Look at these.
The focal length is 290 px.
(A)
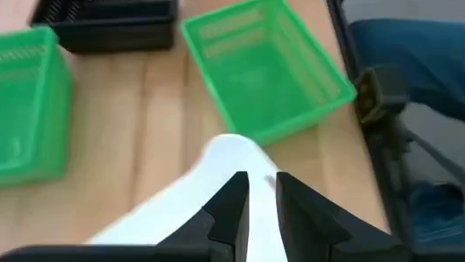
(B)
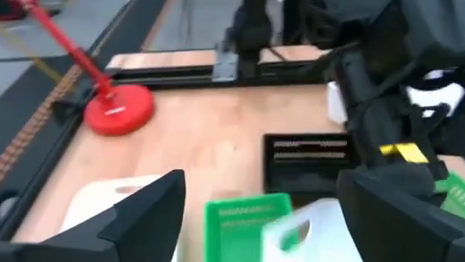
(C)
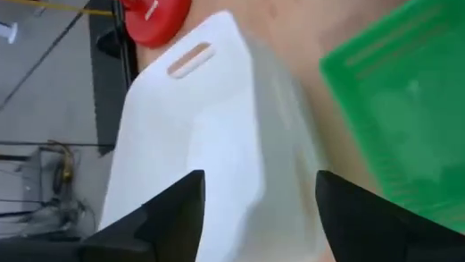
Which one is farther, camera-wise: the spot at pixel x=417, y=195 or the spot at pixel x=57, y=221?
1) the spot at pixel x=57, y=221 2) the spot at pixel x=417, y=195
1
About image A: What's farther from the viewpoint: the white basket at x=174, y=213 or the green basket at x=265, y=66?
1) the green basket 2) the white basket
1
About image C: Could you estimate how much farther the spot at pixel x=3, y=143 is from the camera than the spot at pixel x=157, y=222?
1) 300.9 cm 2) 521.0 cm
1
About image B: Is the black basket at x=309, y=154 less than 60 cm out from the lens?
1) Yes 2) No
1
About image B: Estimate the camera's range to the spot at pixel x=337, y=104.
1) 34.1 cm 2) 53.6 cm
2
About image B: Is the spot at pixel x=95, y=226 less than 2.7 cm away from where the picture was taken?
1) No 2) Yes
1
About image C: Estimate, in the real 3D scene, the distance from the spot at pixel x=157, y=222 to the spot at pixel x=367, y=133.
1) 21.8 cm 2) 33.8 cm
1
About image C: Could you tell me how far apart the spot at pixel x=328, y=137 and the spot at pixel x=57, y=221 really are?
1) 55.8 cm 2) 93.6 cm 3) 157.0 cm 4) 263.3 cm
4
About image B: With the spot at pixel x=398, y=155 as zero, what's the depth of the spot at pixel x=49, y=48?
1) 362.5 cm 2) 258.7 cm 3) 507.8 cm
2
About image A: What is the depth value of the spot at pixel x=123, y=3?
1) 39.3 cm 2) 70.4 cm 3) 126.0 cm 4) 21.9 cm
1
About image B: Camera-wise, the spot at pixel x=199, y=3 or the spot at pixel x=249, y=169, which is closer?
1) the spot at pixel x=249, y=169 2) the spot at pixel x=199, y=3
1
